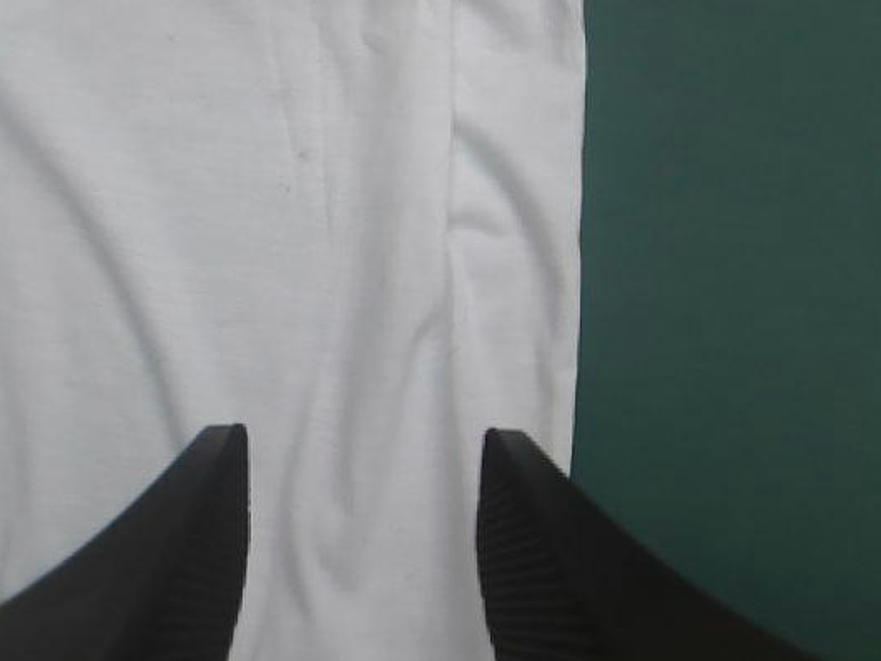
Along the approach vector, what's the offset from the TCP to the white short-sleeved cotton T-shirt at (173, 175)? Report lengths in inches. A rough figure will do.
Answer: 8
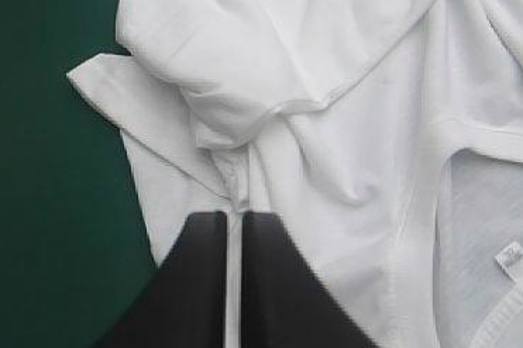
Along the approach vector, what's the offset from the TCP to the white T-shirt at (401, 47)? Report lengths in inches. A rough figure will do.
Answer: 13
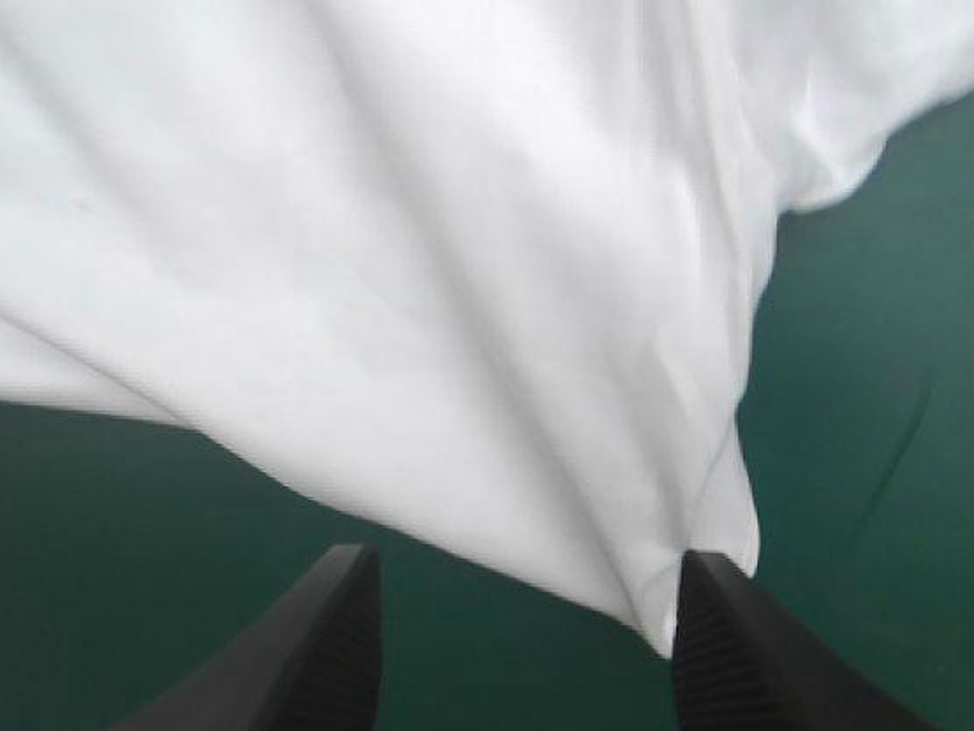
Along the approach vector, what's the offset from the TCP to the white T-shirt at (435, 254)? Report lengths in inches. A rough figure will do.
Answer: 4
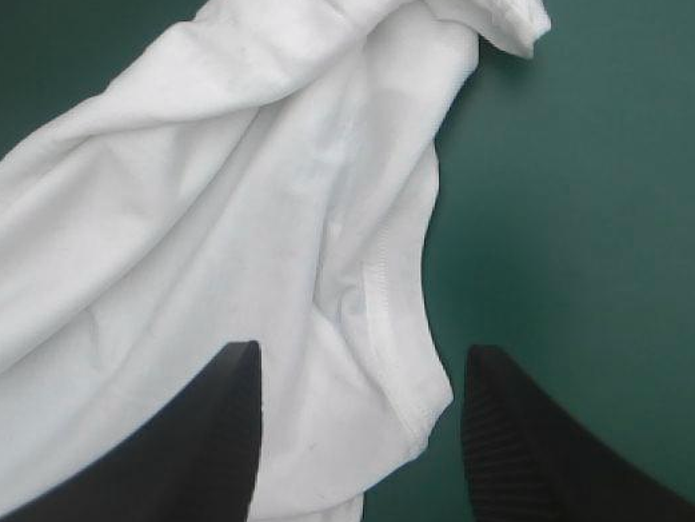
Along the approach vector, what's the offset from the TCP to the white T-shirt at (242, 191)? Report lengths in inches. A rough figure will do.
Answer: 7
